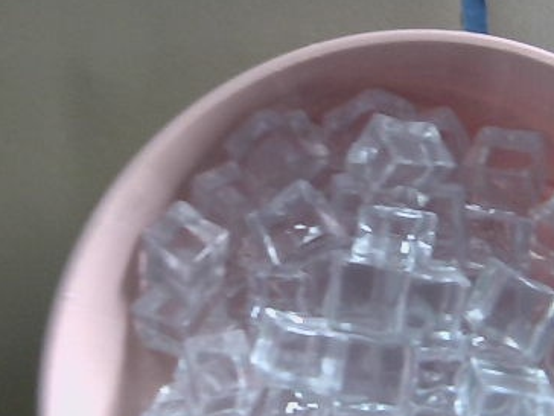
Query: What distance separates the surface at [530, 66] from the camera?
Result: 0.190 meters.
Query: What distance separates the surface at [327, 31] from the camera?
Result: 0.282 meters.
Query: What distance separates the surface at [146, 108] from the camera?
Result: 0.285 meters.
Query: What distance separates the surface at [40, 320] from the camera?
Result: 0.292 meters.
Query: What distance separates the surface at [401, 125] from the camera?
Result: 0.220 meters.
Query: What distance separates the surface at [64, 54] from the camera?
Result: 0.284 meters.
